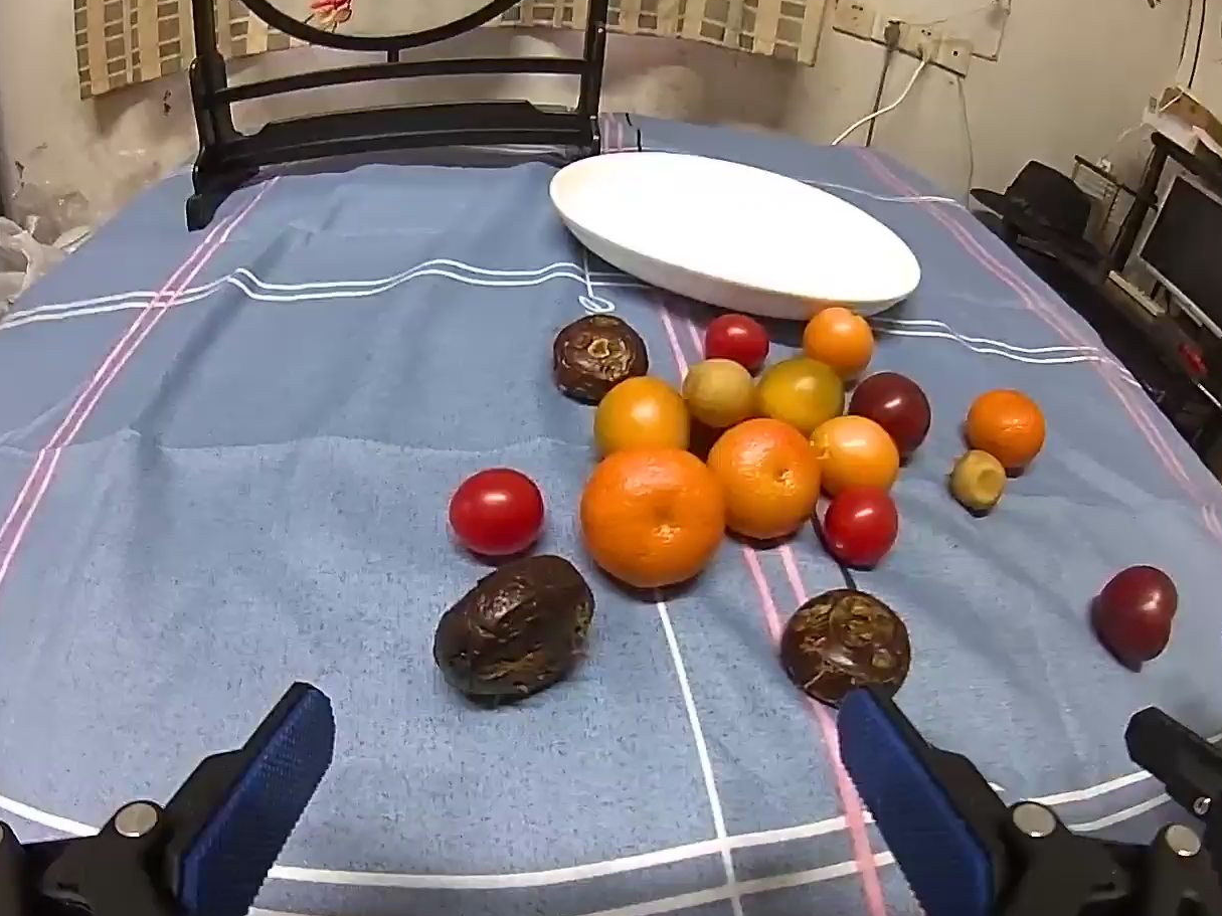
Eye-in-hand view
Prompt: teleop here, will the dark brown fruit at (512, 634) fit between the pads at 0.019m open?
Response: No.

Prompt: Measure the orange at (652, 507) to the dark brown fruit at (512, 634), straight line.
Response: Approximately 5.8cm.

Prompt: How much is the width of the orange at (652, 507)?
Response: Something like 4.4cm.

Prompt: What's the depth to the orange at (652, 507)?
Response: The orange at (652, 507) sits about 17.9cm away.

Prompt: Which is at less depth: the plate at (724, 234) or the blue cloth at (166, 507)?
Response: The blue cloth is the nearer one.

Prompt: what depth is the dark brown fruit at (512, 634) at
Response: Depth: 14.7cm.

